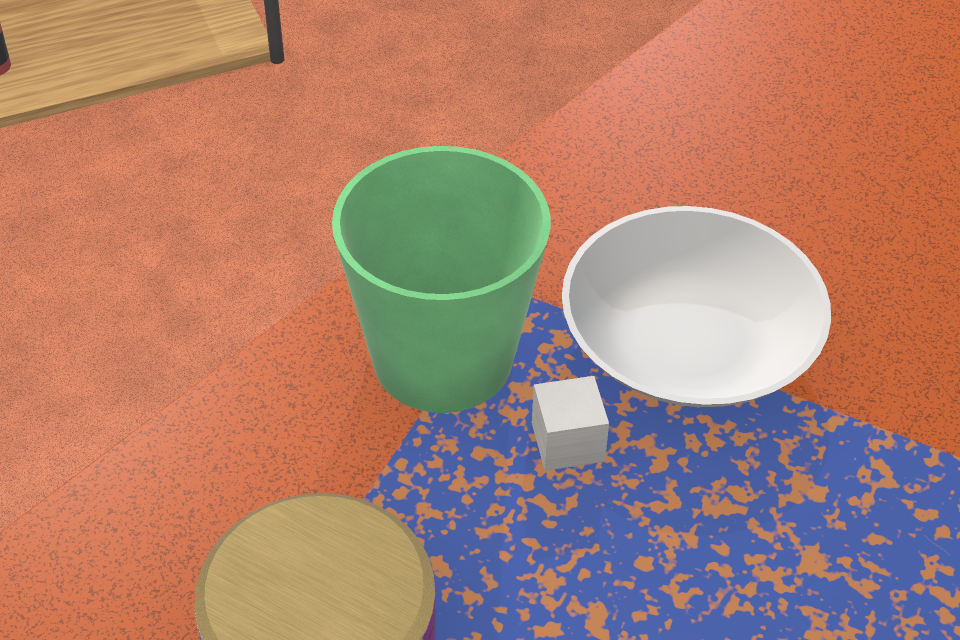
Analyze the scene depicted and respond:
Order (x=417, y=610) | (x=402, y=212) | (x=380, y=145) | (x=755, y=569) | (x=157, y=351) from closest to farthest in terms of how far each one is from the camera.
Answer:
(x=417, y=610)
(x=755, y=569)
(x=402, y=212)
(x=157, y=351)
(x=380, y=145)

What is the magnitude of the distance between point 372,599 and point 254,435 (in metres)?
0.120

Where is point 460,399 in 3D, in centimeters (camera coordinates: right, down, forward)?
(-0.8, 3.2, 66.3)

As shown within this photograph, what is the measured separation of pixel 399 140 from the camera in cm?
212.3

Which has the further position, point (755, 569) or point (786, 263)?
point (786, 263)

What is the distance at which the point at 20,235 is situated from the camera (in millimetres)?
2000

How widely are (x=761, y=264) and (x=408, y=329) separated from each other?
176 millimetres

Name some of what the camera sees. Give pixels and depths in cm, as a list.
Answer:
- bowl [696,306]: 70.6 cm
- cup [441,249]: 68.5 cm

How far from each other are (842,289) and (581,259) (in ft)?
0.397

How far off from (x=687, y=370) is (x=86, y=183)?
59.55 inches

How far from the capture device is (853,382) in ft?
2.250

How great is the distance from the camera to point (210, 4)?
2.284 m

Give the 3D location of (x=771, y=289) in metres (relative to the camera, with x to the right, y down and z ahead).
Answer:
(0.126, -0.013, 0.703)

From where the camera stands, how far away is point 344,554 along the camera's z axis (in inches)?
22.92

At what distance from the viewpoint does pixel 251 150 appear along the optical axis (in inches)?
82.95

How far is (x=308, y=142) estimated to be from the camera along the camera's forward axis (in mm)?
2118

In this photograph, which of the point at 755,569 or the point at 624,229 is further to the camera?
the point at 624,229

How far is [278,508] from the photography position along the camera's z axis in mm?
595
